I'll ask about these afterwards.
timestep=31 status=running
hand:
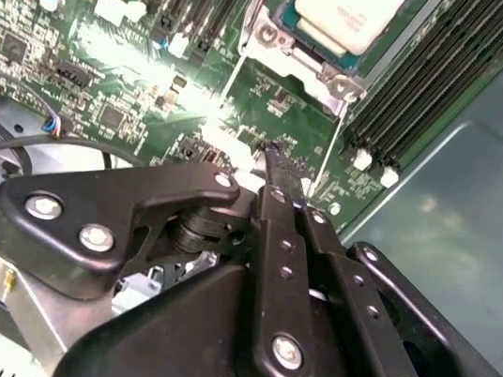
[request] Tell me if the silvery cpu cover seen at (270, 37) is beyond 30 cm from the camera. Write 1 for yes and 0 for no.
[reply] 0
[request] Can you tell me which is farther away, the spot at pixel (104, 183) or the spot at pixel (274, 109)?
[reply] spot at pixel (274, 109)
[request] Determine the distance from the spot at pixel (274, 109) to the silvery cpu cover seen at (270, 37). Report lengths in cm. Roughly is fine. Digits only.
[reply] 4
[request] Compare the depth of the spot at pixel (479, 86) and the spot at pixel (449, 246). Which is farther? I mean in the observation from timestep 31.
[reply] spot at pixel (479, 86)
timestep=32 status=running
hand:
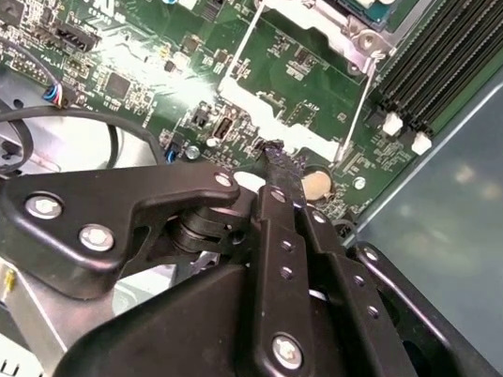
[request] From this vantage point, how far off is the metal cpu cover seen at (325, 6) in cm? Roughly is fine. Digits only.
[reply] 17
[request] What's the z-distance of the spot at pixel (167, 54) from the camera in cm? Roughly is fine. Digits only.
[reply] 19
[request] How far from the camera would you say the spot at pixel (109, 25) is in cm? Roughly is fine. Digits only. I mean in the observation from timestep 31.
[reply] 19
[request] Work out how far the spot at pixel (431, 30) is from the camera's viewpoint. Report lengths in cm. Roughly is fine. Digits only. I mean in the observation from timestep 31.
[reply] 19
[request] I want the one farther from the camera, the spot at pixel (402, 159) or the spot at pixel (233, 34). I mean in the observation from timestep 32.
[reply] spot at pixel (402, 159)
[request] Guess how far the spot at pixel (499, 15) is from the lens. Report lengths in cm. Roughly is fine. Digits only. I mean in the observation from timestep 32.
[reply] 18
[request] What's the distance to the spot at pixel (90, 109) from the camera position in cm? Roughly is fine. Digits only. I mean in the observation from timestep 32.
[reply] 20
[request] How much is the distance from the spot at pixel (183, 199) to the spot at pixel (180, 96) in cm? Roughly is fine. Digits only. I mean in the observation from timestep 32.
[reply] 12
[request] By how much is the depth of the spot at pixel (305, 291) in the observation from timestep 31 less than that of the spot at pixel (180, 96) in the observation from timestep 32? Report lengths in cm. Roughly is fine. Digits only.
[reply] 12
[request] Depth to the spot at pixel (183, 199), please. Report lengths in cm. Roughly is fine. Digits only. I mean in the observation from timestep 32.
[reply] 10
